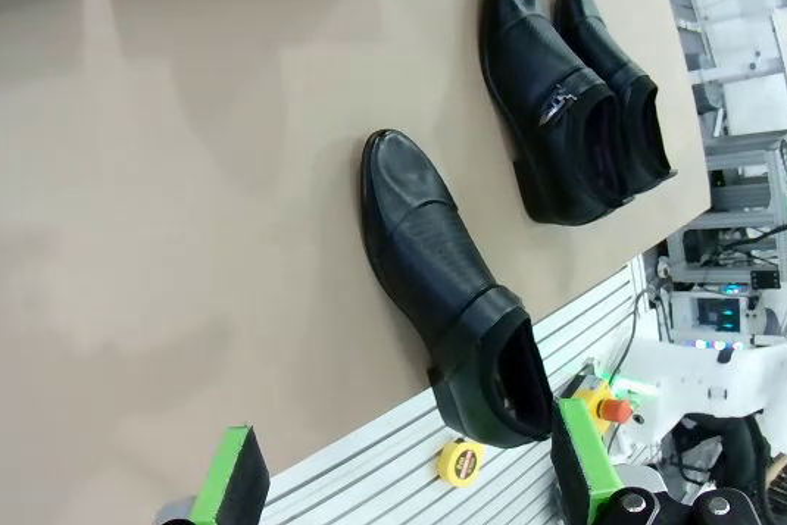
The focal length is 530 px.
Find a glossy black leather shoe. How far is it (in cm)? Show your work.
Location: (474, 325)
Edges: (375, 133), (522, 443)
Span in pixels = √((522 − 375)² + (443 − 133)²) = 343 px
Real span ≈ 26.3 cm
Depth = focal length × real span / span in pixels = 530 × 26.3 / 343 = 40.6 cm
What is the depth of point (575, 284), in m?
0.59
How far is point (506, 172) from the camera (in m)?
0.51
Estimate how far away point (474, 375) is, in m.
0.38
